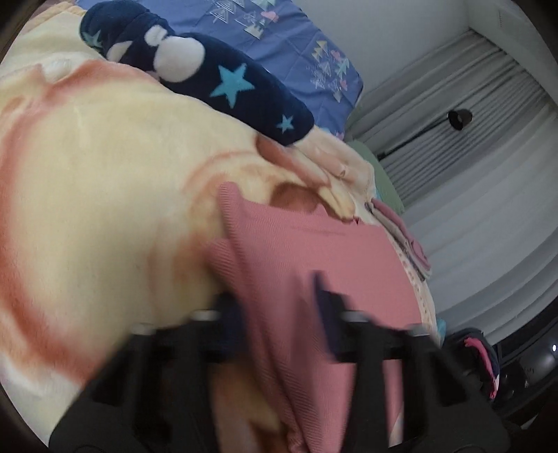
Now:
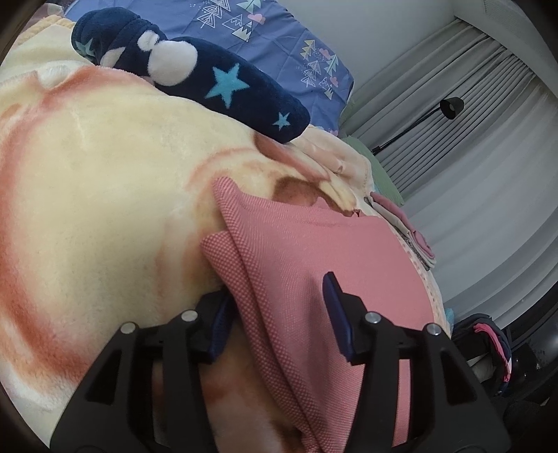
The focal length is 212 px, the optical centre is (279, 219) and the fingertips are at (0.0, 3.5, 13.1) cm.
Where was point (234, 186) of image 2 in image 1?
[238, 193]
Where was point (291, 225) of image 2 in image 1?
[288, 232]
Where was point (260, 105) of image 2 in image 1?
[265, 106]
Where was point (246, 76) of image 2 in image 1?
[252, 76]
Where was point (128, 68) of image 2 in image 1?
[133, 63]
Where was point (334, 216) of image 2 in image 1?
[332, 224]
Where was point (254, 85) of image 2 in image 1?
[259, 86]
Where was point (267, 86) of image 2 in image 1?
[272, 88]
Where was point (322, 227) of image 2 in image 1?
[319, 234]
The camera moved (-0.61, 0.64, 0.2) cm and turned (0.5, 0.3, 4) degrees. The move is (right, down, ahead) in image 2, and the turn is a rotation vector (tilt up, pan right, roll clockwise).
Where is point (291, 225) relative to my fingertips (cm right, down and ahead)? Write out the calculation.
In image 1: (288, 232)
Lens distortion: small
Corrected for the turn = (288, 232) rotated by (-0.5, -0.3, -4) degrees = (288, 233)
Shift in y = 233 - 225 = 8 px, too small to triangulate
Depth ≈ 15.7 cm
Right of the camera = (x - centre x) × depth / focal length = (291 - 279) × 15.7 / 212 = 0.9 cm
Down from the camera = (y - centre y) × depth / focal length = (225 - 219) × 15.7 / 212 = 0.4 cm
Offset = (right, down, depth) - fingertips = (0.9, 0.4, 15.7) - (0.0, 3.5, 13.1) = (0.9, -3.1, 2.6) cm
Between the fingers? no
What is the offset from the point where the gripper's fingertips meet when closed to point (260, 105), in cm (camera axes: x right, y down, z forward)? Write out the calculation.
In image 1: (265, 106)
Lens distortion: too large to triangulate
Depth ≈ 25.0 cm
Right of the camera ≈ -2.5 cm
Down from the camera ≈ -15.2 cm
Offset = (right, down, depth) - fingertips = (-2.5, -15.2, 25.0) - (0.0, 3.5, 13.1) = (-2.5, -18.7, 11.9) cm
Between the fingers? no
